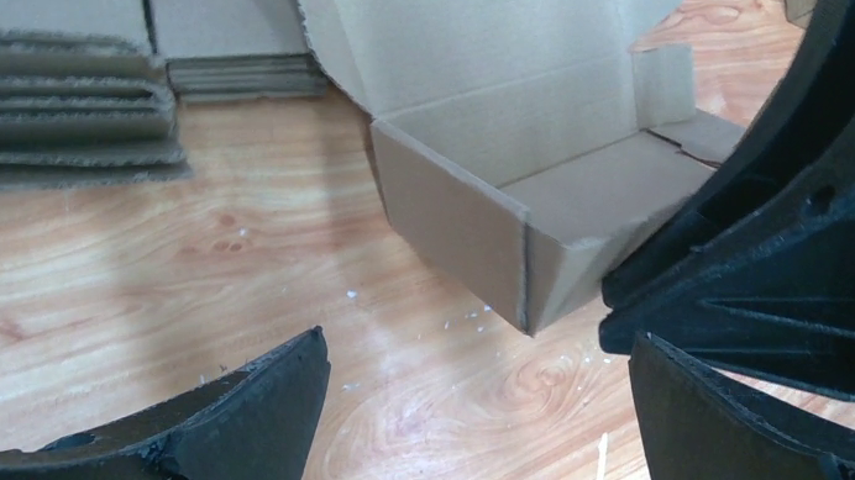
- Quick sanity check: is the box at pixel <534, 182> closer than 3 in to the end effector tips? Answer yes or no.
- No.
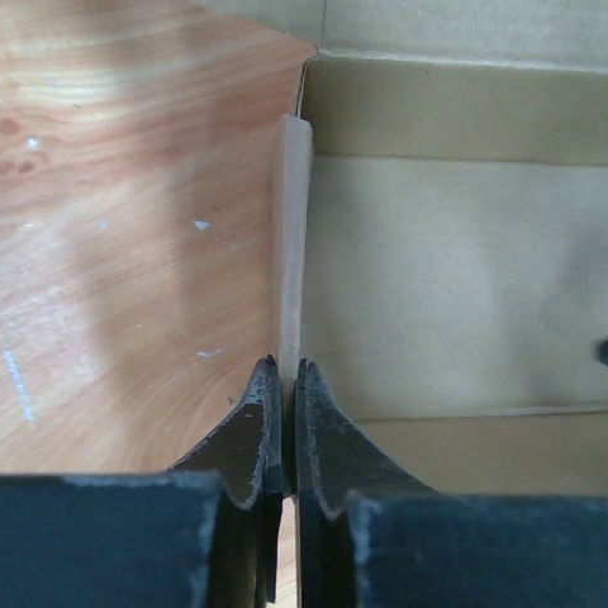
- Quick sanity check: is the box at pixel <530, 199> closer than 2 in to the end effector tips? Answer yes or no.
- No.
